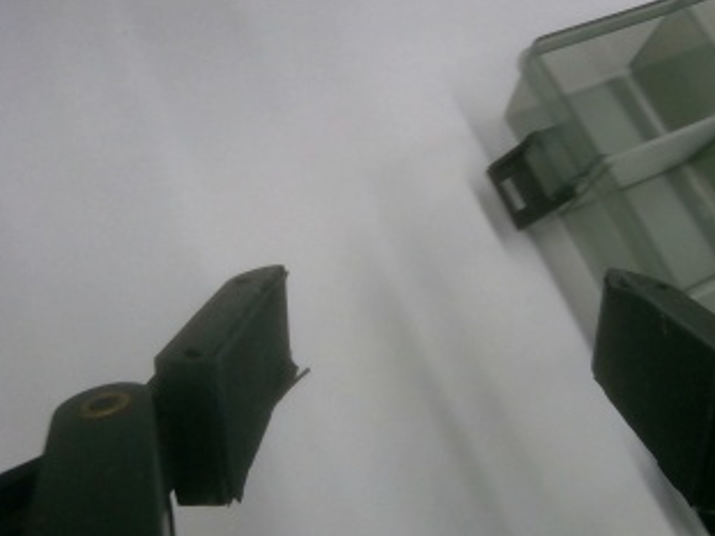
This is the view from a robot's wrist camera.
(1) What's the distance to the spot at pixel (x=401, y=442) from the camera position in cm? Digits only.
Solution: 16.6
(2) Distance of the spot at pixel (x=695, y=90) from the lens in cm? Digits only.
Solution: 17.6
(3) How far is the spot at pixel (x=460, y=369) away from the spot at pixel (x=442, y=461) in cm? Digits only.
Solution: 3.1
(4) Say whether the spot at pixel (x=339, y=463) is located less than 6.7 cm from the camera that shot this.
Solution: No.
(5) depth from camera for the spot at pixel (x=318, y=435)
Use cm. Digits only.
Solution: 16.7
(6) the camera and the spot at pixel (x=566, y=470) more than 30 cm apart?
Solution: No.
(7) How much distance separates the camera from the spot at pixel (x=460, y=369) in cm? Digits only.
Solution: 17.2
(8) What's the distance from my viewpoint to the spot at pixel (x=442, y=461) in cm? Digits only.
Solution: 16.4
